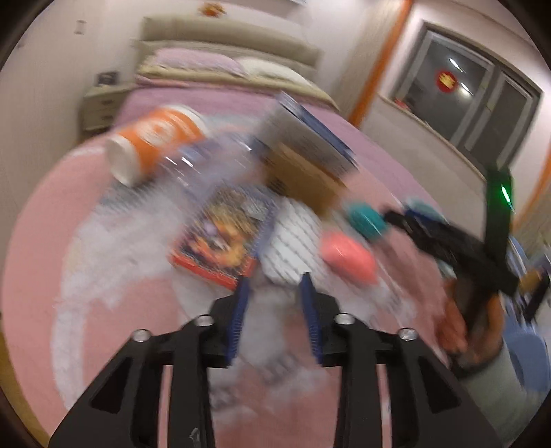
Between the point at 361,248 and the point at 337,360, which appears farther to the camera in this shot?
the point at 361,248

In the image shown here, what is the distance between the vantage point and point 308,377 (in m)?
0.13

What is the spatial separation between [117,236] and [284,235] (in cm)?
14.6

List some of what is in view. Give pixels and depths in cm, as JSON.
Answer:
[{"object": "red-and-blue printed flat box", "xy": [224, 237], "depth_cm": 15.8}]

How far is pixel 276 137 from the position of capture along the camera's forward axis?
0.22m

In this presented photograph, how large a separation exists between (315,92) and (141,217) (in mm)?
1891

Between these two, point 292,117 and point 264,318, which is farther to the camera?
point 292,117

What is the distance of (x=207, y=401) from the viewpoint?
0.131ft

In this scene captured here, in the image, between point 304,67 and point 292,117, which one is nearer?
point 292,117

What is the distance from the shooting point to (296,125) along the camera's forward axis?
20.8cm

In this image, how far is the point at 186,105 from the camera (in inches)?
33.17

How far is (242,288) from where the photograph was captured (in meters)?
0.10

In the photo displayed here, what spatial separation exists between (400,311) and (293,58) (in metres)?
2.41

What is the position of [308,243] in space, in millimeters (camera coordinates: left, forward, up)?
(-27, 178, -13)

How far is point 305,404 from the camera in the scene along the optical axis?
110 millimetres

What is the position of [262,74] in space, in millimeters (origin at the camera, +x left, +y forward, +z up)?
(106, 1335, 1193)

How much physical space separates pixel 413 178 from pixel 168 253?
1505 mm

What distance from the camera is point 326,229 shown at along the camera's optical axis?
0.23 meters
